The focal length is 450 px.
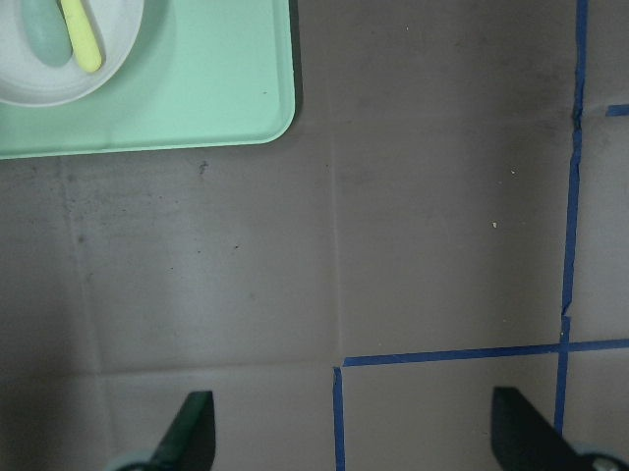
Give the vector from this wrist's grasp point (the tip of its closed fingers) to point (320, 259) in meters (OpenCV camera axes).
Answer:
(-0.011, -0.033, 0.291)

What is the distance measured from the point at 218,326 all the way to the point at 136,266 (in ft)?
0.331

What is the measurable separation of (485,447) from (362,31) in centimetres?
45.3

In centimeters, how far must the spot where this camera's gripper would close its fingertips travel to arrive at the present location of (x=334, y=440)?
37.3

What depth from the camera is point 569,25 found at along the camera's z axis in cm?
41.1

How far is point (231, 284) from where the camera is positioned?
0.454 metres

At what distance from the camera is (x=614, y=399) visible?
1.617ft

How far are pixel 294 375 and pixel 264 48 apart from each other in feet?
1.062

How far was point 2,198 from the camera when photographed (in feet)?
1.415

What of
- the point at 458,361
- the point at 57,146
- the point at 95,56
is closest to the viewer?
the point at 95,56

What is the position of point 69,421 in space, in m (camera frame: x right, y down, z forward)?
(-0.268, 0.202, 0.482)

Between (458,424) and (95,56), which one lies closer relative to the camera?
(95,56)

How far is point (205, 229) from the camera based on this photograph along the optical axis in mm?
442

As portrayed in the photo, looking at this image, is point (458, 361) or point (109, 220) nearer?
point (109, 220)

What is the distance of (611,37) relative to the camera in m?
0.414

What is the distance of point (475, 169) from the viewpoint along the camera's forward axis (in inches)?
17.18

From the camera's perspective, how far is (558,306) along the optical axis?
0.468 meters

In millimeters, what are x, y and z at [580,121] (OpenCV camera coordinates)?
(246, -106, 429)

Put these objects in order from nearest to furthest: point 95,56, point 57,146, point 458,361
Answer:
point 95,56 → point 57,146 → point 458,361

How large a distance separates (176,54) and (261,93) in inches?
3.26

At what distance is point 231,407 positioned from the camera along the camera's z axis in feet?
1.582

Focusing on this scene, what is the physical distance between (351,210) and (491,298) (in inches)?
6.77

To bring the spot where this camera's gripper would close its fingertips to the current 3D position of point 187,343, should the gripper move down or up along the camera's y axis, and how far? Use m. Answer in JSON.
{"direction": "down", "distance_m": 0.055}

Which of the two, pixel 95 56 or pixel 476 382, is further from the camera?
pixel 476 382

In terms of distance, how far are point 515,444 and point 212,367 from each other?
0.391 metres

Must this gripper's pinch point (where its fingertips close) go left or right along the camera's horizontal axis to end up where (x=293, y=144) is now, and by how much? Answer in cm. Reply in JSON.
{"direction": "left", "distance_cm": 3.6}

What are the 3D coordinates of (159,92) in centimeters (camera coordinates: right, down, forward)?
(-14.6, -12.7, 41.3)
